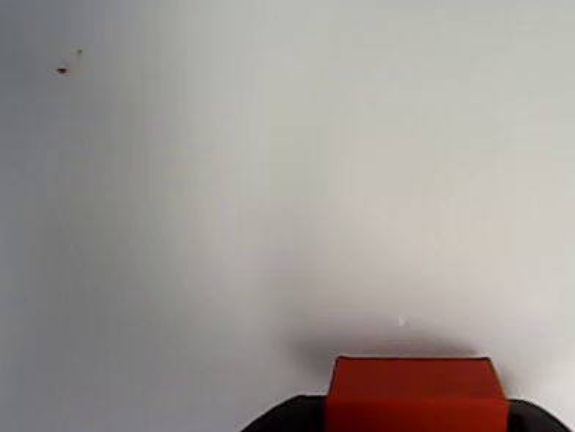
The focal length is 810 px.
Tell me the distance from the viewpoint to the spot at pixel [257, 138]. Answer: It's 0.126 metres away.
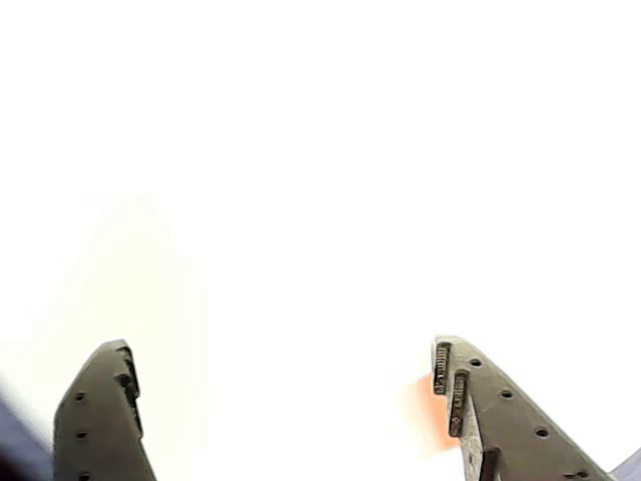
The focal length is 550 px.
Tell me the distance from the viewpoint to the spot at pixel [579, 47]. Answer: It's 0.170 metres away.
